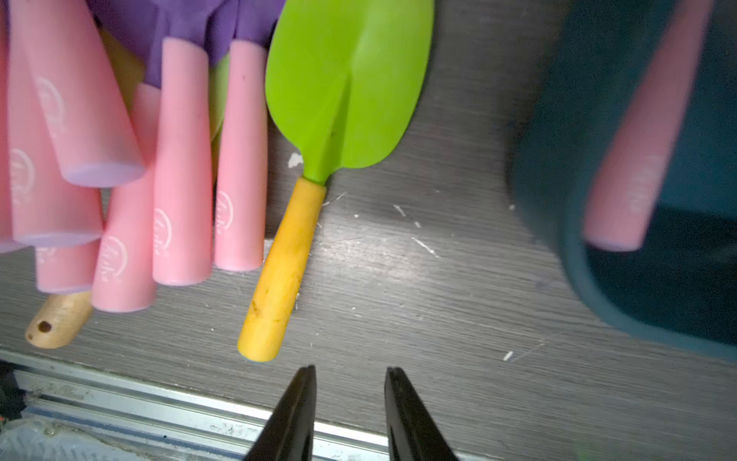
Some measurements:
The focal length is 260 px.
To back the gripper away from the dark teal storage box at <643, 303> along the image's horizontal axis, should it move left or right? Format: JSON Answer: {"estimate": "left"}
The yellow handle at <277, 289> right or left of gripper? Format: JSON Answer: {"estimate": "left"}
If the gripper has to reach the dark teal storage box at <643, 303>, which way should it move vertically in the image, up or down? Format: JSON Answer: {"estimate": "up"}
